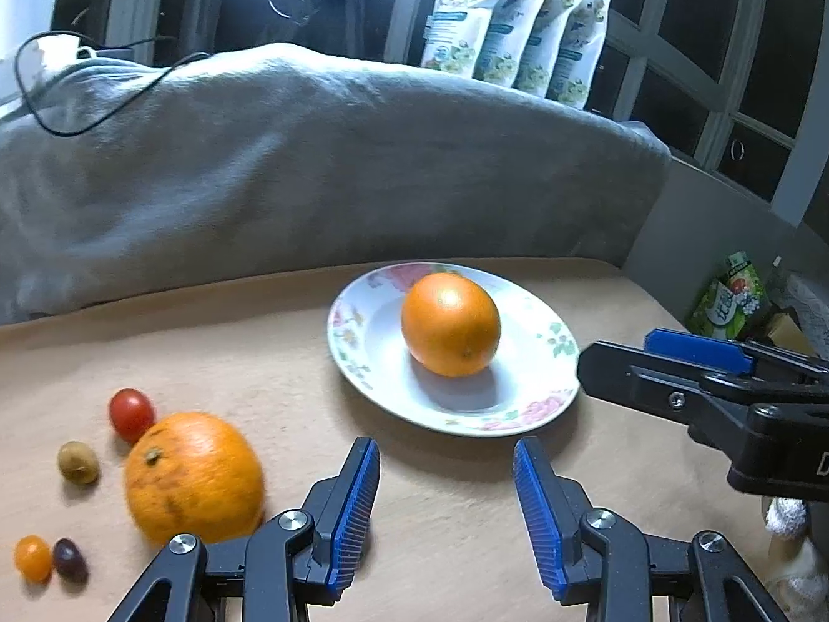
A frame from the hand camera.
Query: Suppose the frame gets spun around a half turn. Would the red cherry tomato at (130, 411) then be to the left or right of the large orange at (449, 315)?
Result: right
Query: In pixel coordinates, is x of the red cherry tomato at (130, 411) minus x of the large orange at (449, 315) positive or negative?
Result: negative
